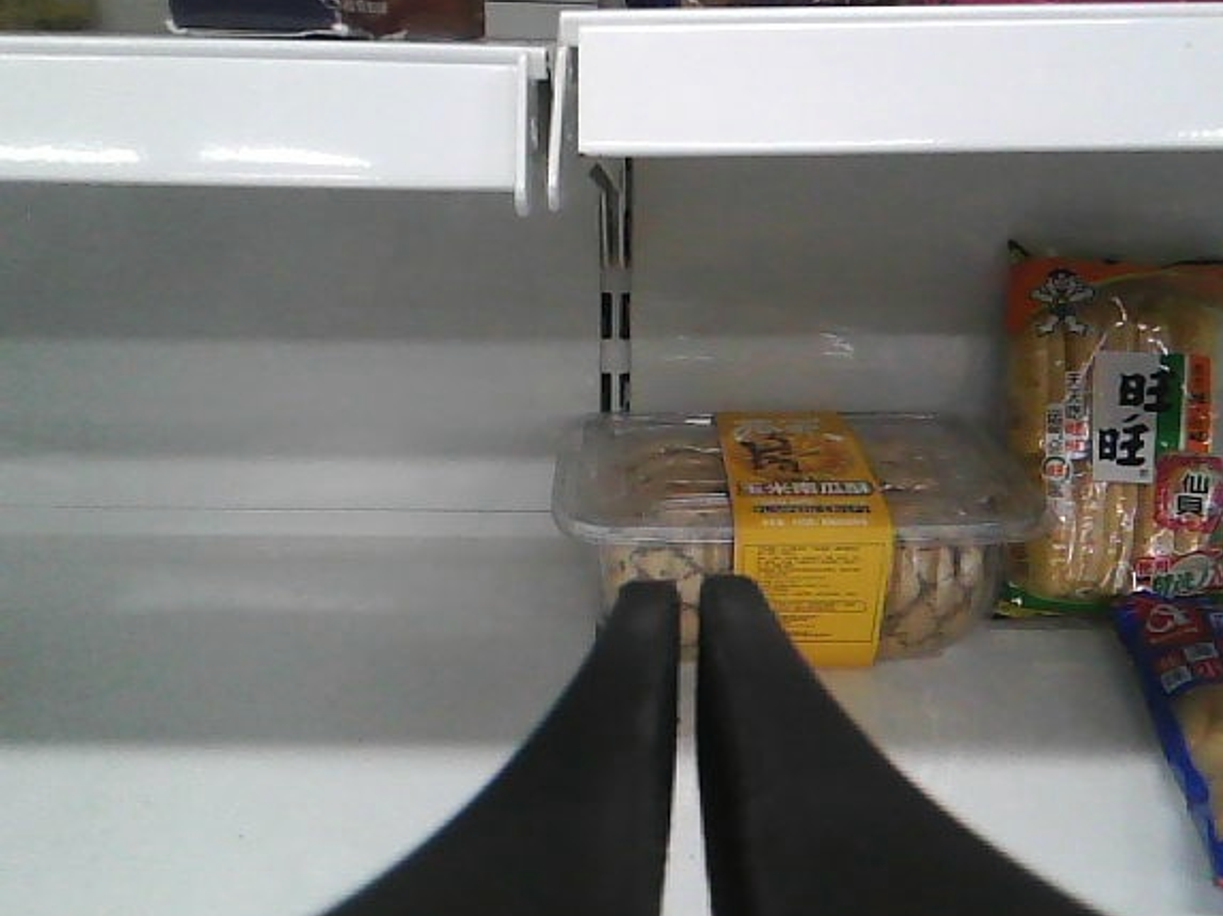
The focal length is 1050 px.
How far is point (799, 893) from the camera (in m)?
0.06
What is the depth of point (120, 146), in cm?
23.6
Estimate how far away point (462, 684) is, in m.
0.52
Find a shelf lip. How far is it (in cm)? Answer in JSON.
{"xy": [1078, 75], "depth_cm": 22.7}
